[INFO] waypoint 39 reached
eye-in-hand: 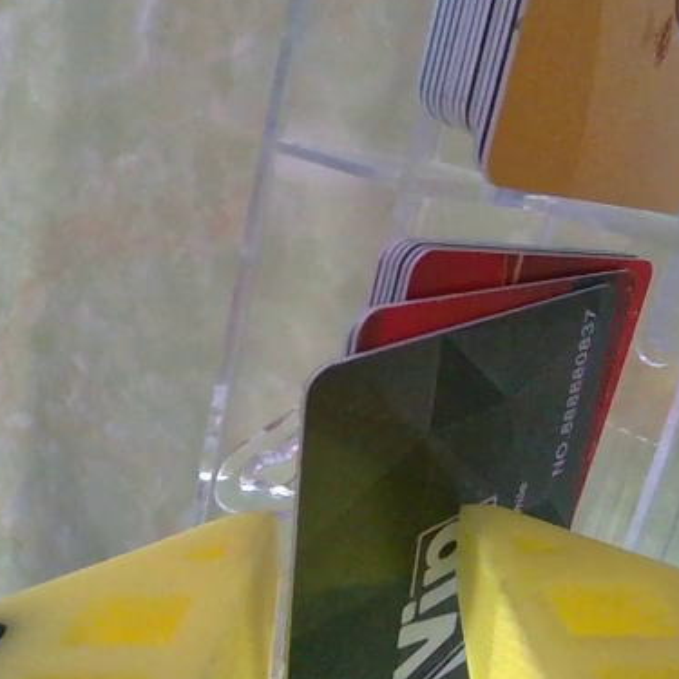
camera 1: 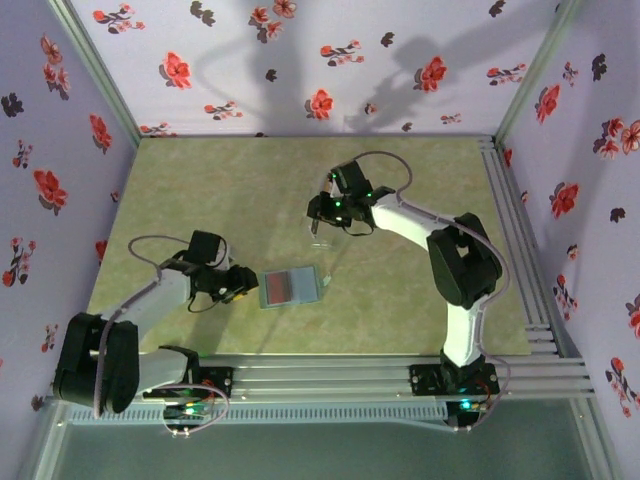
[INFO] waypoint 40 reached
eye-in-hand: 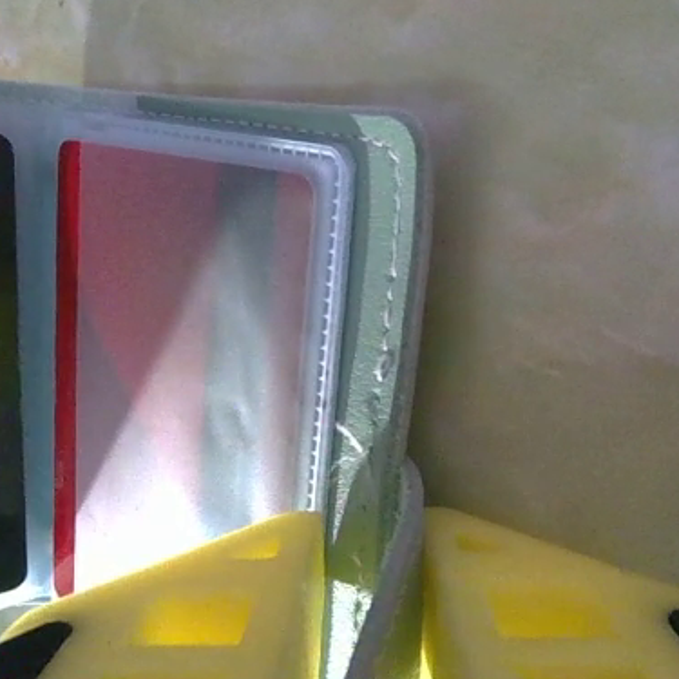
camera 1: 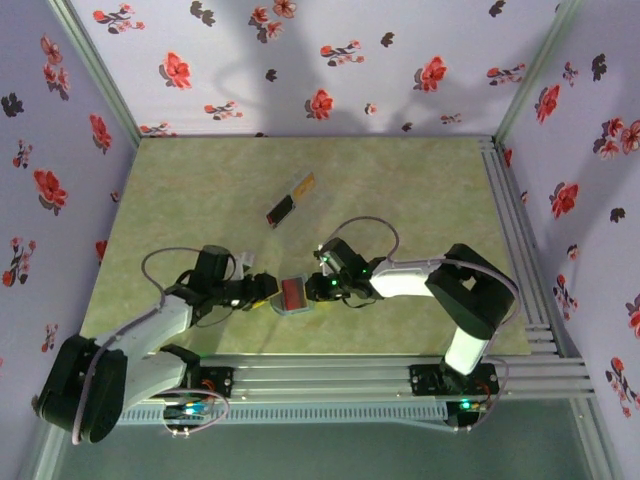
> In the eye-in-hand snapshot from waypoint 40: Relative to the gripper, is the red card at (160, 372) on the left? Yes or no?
yes
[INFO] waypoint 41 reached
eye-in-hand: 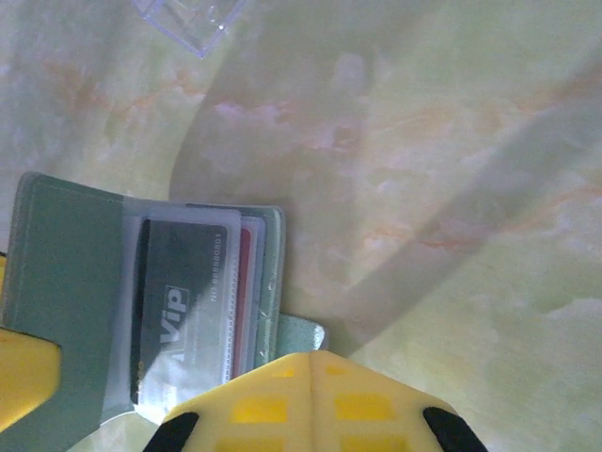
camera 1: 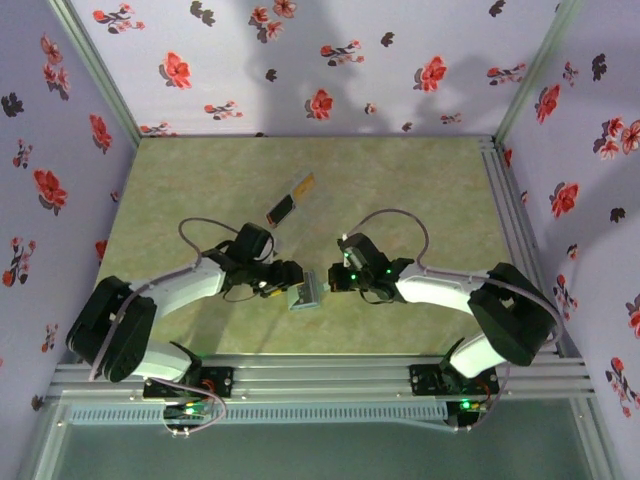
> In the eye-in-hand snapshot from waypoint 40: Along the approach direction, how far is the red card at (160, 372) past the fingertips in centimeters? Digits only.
2.6
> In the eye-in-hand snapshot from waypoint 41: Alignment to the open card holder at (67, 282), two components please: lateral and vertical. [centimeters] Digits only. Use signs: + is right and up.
[-8.4, 0.2]
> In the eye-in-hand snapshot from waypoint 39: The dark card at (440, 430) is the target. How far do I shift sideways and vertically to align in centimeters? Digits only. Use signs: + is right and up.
[0.9, 1.9]
